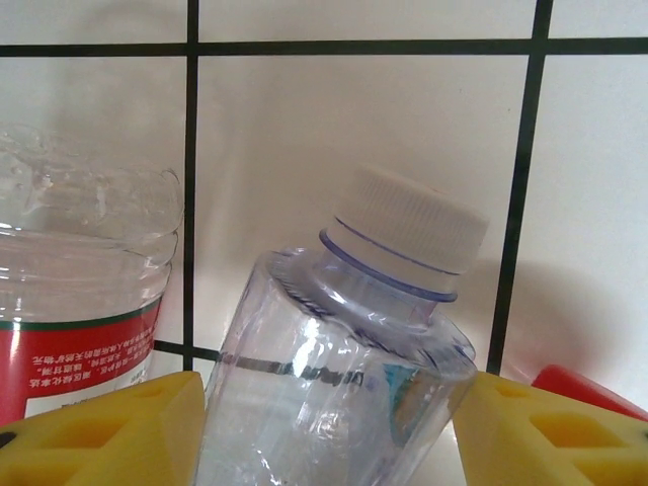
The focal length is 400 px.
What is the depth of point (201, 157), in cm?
12.8
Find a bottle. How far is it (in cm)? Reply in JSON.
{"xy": [62, 319], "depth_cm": 8.5}
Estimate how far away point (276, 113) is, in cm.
12.0
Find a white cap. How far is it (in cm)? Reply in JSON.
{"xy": [439, 237], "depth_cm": 11.4}
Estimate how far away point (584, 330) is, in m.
0.109
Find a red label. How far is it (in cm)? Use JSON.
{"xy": [48, 358], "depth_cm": 8.3}
